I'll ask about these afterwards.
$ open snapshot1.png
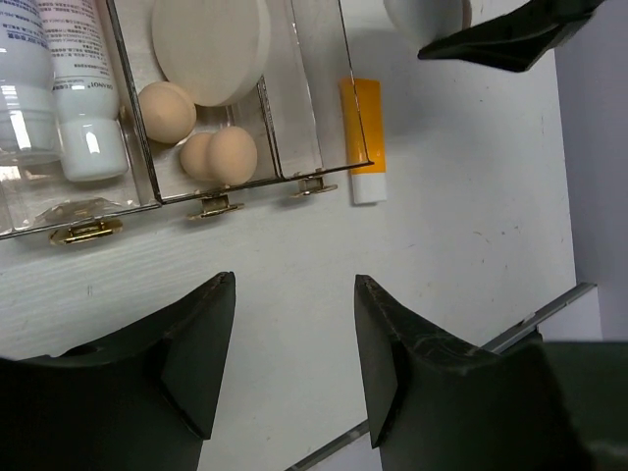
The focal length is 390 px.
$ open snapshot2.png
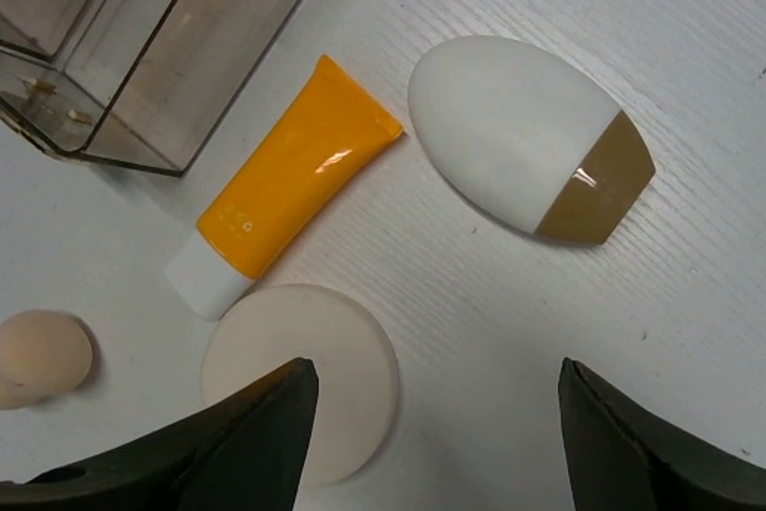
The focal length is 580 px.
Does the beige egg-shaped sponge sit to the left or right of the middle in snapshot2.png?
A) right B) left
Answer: B
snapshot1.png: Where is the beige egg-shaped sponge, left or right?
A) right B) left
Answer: B
